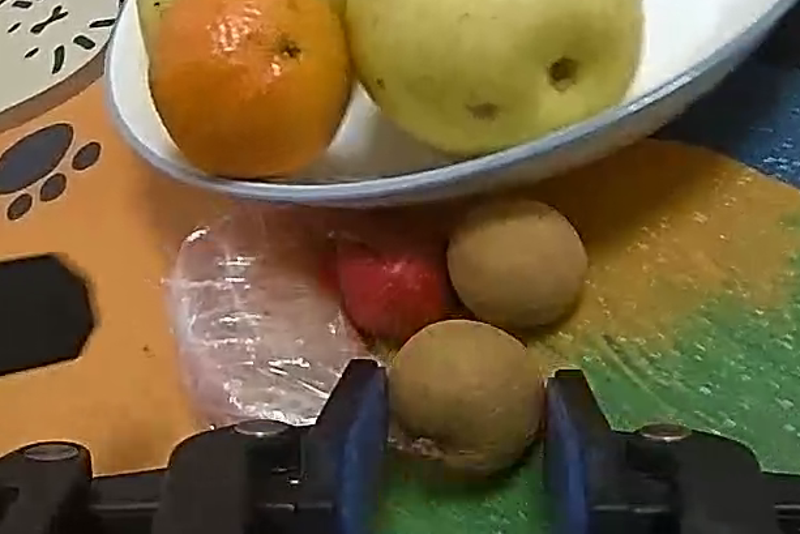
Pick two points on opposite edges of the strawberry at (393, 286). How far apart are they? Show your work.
True size ≈ 2.1 cm
Endpoints: (341, 304), (444, 270)
Size in the image = √((444 − 341)² + (304 − 270)²) = 108 px
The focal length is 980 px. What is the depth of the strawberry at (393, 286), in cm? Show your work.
Distance = focal length × true size / size in the image = 980 × 2.1 / 108 = 19.1 cm
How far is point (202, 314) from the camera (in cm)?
18.3
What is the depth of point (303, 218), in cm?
21.2
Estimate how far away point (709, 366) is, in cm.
17.1
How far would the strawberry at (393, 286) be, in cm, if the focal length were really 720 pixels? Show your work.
Distance = focal length × true size / size in the image = 720 × 2.1 / 108 = 14.0 cm
